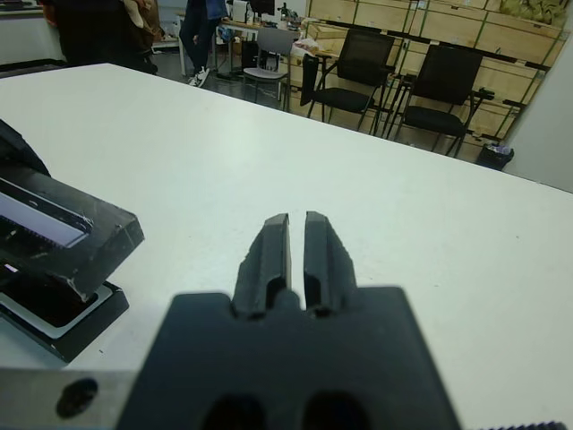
Query: farther from camera: the point at (317, 161) than the point at (466, 142)?
Result: No.
Query: dist the point at (379, 256) to the box seen at (67, 313)? (in centimeters) Number only.
Result: 25.7
Query: Work out how far the box seen at (67, 313) is from the camera's viewpoint. (in centimeters) Number only.
Result: 16.4
Query: Pick the nearer of the point at (552, 265) and the point at (308, 84).
Result: point at (552, 265)
Query: In this picture, how far from the camera is the point at (484, 64)? (in centimeters) Number only.
Result: 213.9
Query: Estimate the real-world distance between the point at (484, 64) and the point at (552, 265). (in centimeters) Number only.
Result: 262.6
Query: Can you tell me which is farther away, the point at (406, 196) or the point at (379, 256)?
Result: point at (406, 196)
Query: Calculate the distance from the point at (317, 161) to the point at (308, 84). (in centimeters) Number only.
Result: 217.7
